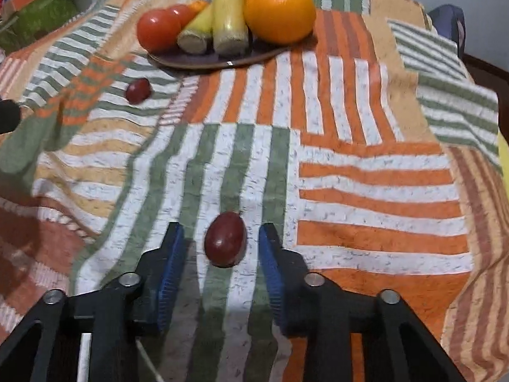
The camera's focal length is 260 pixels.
Would a 1 cm slot accommodate the small dark red fruit widthwise? no
Given the large orange and the tomato, return the one closer to the camera. the large orange
